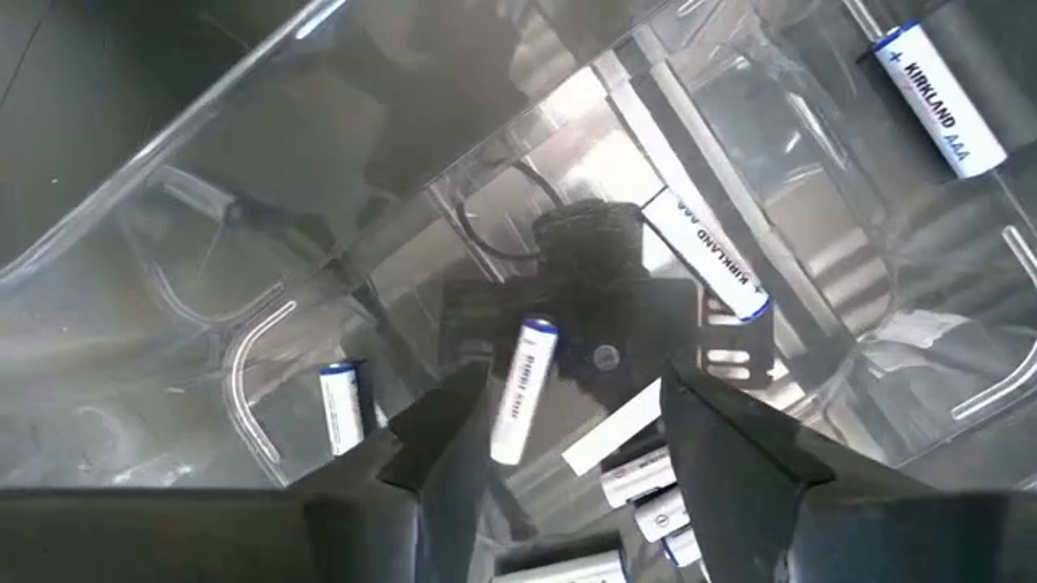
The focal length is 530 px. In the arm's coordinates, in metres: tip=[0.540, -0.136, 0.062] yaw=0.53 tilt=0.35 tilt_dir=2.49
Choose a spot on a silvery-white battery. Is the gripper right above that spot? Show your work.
Silvery-white battery: pixel (519, 389)
Spot straight below the gripper: (577, 349)
Offset right in the picture ≈ -0.018 m
Offset up in the picture ≈ -0.013 m
Picture right, in the arm's axes = (cos(yaw), sin(yaw)) = (cos(0.53), sin(0.53)) = (0.863, 0.506)
Picture up, in the arm's axes = (-sin(yaw), cos(yaw)) = (-0.506, 0.863)
Move = offset right × picture right + offset up × picture up = -0.018 × (0.863, 0.506) + (-0.013) × (-0.506, 0.863) = (-0.009, -0.020) m
New position = tip + move = (0.540, -0.136) + (-0.009, -0.020) = (0.531, -0.156) m
Length of the move = √((-0.009)² + (-0.020)²) = 0.022 m
Lined up (within 0.02 m)? 0.022 ≥ 0.02, so no
